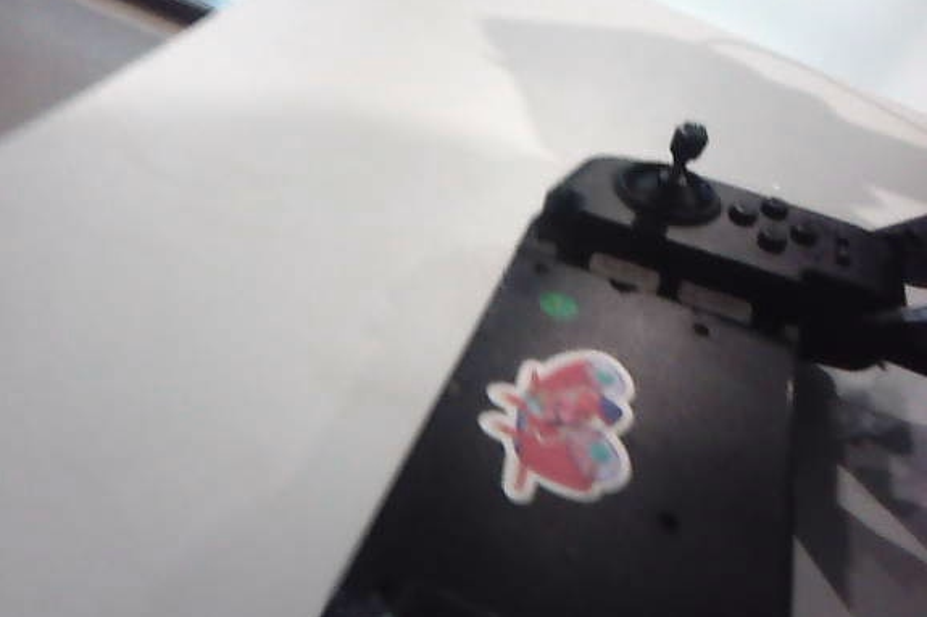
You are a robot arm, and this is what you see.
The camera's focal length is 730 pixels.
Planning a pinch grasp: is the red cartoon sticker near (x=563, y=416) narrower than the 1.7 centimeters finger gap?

No.

